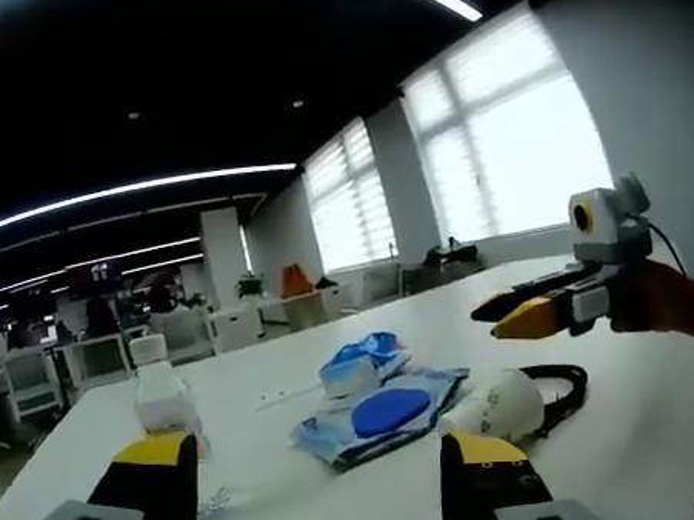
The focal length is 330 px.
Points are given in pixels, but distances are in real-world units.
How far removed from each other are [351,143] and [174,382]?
13.371 ft

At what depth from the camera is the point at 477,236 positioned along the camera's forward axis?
2723mm

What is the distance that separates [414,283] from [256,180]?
337.3cm

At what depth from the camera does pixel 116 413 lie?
0.50 m

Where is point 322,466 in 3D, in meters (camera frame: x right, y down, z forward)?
(-0.023, 0.217, 0.292)

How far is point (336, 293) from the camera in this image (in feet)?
11.60

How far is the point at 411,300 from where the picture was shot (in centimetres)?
127.0

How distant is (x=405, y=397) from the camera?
0.40 m

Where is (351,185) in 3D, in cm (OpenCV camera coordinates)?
(6.4, -96.6, 414.0)

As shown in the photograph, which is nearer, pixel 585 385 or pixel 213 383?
pixel 585 385

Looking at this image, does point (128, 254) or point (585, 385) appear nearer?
point (585, 385)

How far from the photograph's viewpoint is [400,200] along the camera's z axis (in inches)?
134.52

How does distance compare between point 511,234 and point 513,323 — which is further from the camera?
point 511,234

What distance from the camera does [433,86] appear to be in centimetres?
276.3

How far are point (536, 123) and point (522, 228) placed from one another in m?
0.85

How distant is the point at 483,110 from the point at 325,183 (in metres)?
2.69

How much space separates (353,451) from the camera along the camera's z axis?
11.74 inches
